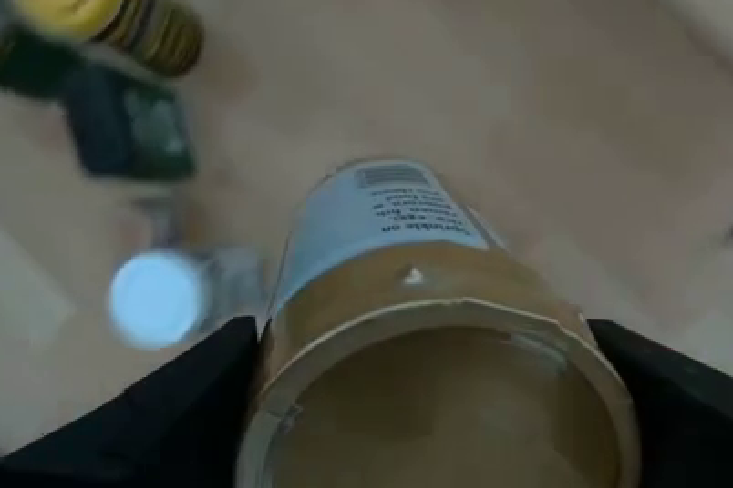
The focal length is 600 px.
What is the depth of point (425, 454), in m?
0.09
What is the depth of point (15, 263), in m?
0.41
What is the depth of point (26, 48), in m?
0.33
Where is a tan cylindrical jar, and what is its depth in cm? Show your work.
Position in the image: (409, 374)
Edge pixels: (261, 362), (609, 362)
Span in the image = 609 − 261 = 348 px
Actual span ≈ 4.8 cm
Distance from the camera = focal length × actual span / span in the image = 600 × 4.8 / 348 = 8.3 cm
